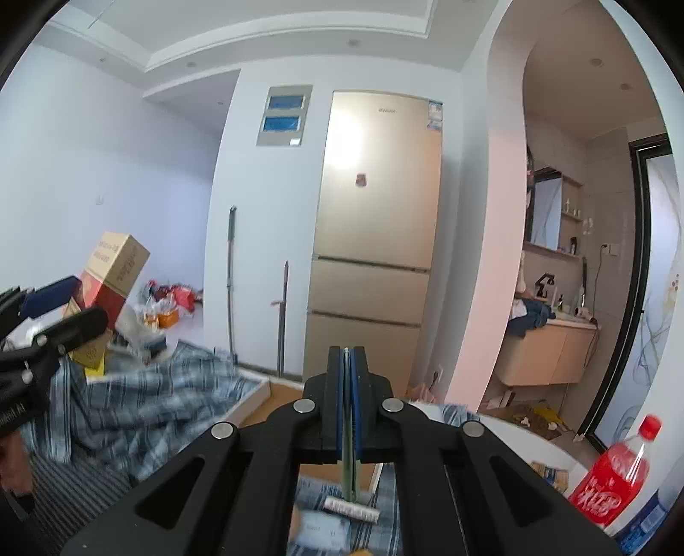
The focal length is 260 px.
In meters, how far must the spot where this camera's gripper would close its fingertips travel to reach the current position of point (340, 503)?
0.229

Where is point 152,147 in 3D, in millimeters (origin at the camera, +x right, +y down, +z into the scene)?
(-2112, -1551, 2076)

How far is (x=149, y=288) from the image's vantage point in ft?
8.032

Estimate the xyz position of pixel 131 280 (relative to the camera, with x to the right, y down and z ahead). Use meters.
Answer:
(-0.130, -0.003, 0.125)

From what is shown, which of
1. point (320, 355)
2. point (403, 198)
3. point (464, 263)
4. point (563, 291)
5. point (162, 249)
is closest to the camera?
point (403, 198)

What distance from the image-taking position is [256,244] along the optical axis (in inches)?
67.03

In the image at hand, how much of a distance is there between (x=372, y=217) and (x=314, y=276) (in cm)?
35.9

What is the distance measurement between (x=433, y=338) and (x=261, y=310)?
3.927 feet

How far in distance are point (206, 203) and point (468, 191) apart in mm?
3344

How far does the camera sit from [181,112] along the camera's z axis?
2.231 m

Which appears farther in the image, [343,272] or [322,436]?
[343,272]

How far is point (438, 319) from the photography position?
1654 millimetres

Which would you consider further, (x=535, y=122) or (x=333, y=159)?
(x=535, y=122)

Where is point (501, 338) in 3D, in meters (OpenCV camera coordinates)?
(0.845, 0.277, 1.176)

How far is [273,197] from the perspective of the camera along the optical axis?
1639 millimetres

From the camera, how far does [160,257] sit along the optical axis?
8.764 ft

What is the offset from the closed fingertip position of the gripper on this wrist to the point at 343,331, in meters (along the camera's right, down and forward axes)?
(0.011, 0.172, 1.052)

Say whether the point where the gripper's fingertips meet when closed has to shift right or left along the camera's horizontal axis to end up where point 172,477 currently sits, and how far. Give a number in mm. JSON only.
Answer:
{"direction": "left", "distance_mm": 44}

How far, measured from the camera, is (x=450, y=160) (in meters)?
1.485

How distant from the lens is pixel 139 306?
7.415 ft

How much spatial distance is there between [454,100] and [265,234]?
166.1 centimetres

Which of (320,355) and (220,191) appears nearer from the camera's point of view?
(320,355)

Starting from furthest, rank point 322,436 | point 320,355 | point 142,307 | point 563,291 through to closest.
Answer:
point 142,307, point 563,291, point 320,355, point 322,436

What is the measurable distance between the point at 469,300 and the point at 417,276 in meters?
0.350

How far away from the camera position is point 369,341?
3.848 feet

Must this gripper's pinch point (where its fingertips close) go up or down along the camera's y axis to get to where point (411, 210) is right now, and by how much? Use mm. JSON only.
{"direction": "up", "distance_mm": 357}

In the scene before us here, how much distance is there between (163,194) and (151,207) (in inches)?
9.12
